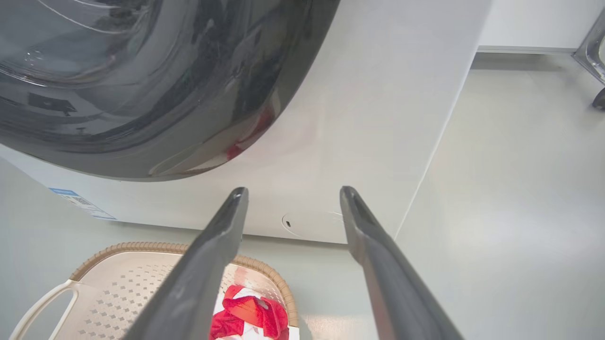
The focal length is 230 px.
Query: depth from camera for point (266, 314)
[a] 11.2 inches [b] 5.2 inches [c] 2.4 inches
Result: a
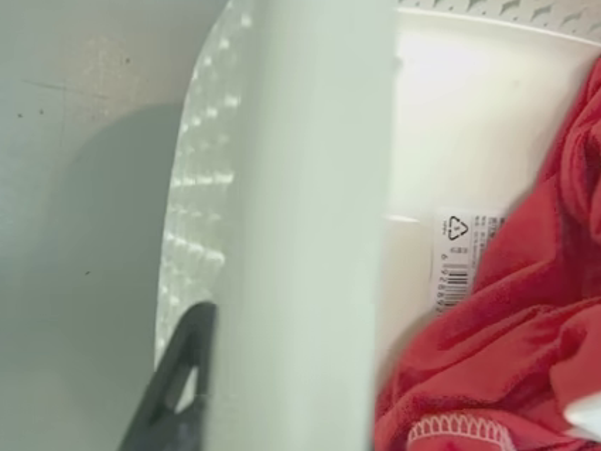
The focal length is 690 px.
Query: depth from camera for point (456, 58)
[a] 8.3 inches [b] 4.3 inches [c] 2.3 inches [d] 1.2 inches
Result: a
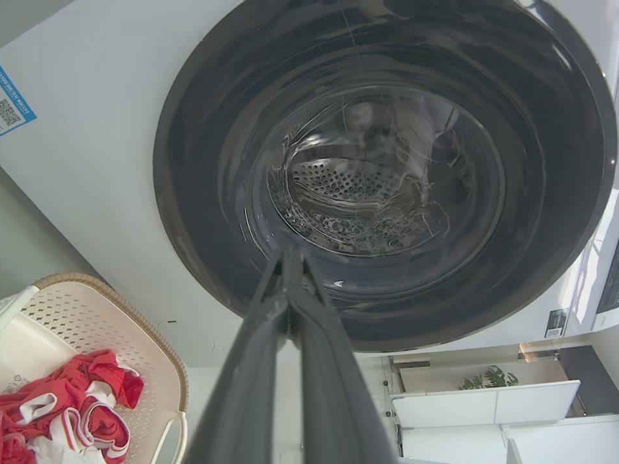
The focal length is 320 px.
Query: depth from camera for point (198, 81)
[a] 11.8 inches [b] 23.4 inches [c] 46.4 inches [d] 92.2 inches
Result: a
